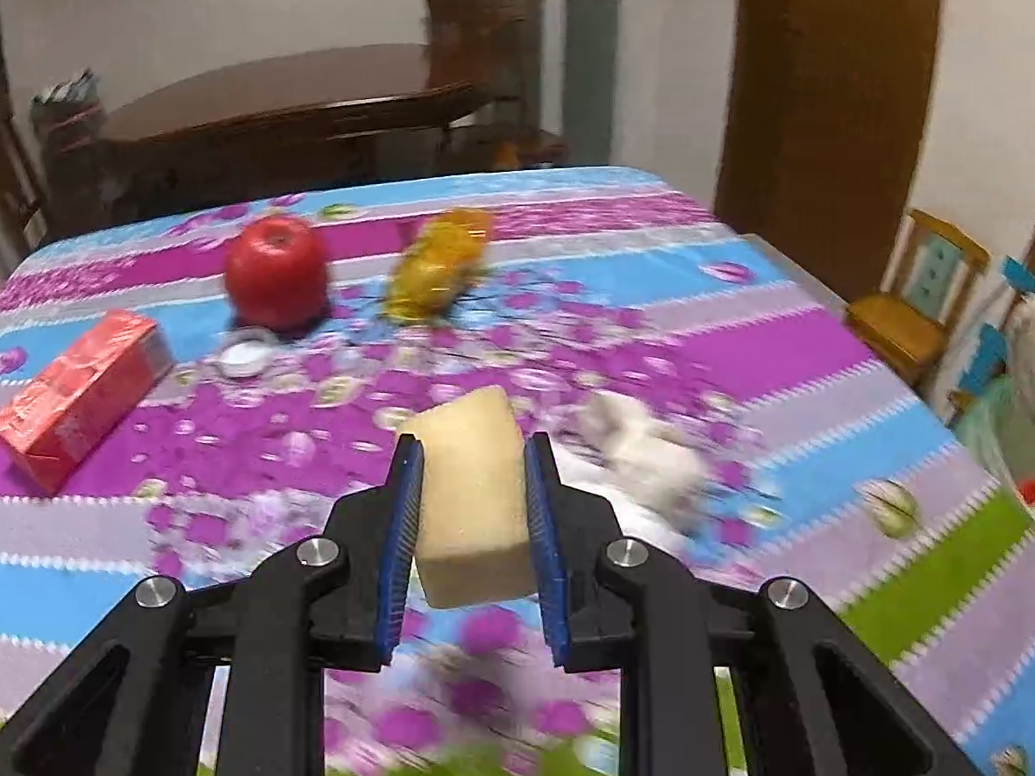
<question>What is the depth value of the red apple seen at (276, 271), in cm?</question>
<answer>32.2</answer>
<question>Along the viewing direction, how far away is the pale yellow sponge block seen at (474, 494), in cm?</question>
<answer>10.7</answer>
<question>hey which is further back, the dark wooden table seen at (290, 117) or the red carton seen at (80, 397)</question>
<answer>dark wooden table</answer>
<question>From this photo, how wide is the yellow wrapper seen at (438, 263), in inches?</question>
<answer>2.0</answer>
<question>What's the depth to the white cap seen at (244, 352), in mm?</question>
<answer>329</answer>
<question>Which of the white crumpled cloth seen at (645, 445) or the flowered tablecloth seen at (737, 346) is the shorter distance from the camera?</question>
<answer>white crumpled cloth</answer>
